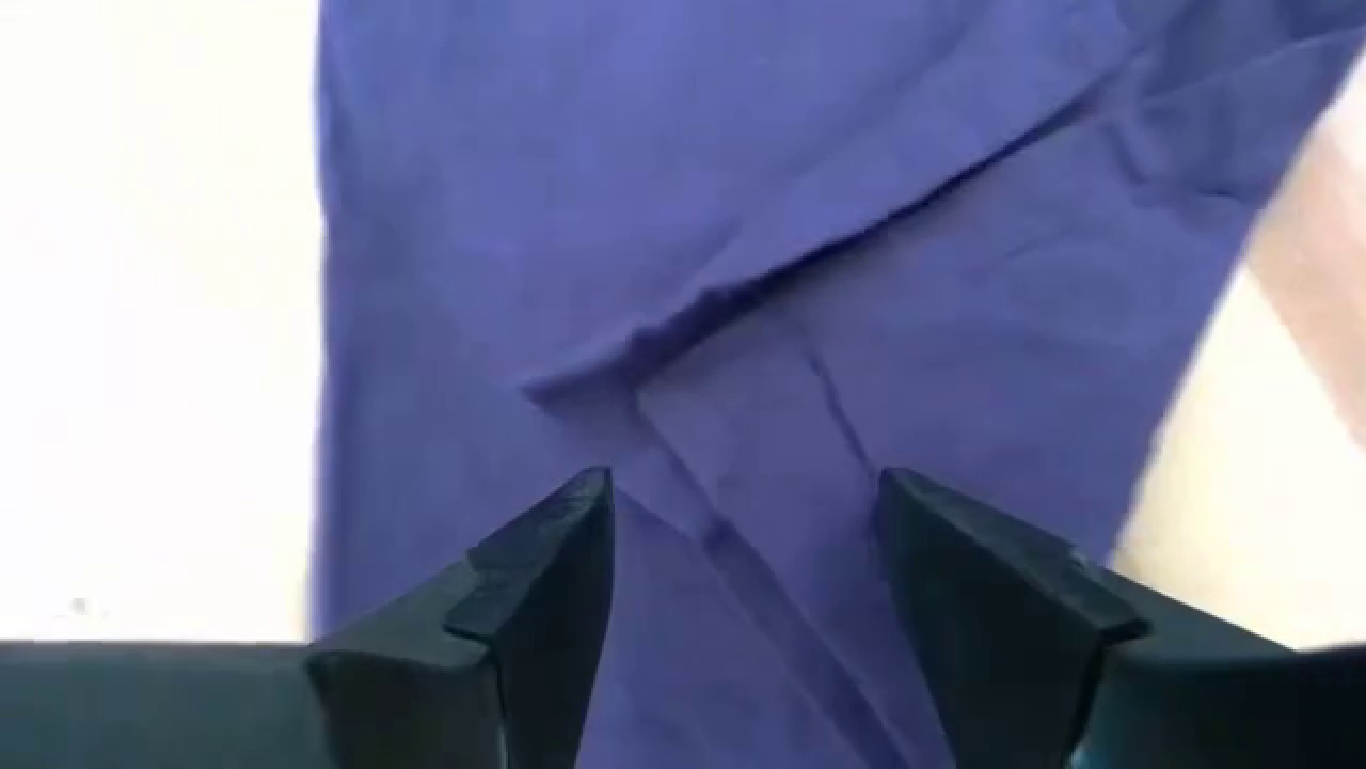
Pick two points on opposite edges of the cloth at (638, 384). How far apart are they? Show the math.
True size ≈ 16.7 cm
Opposite edges: (327, 384), (1174, 384)
Size in the image = 1174 − 327 = 847 px
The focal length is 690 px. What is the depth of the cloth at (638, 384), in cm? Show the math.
Depth = focal length × true size / size in the image = 690 × 16.7 / 847 = 13.6 cm
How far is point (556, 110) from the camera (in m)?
0.152
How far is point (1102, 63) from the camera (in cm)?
13.3
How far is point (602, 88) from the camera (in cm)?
15.1
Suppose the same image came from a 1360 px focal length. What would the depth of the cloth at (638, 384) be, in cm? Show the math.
Depth = focal length × true size / size in the image = 1360 × 16.7 / 847 = 26.8 cm
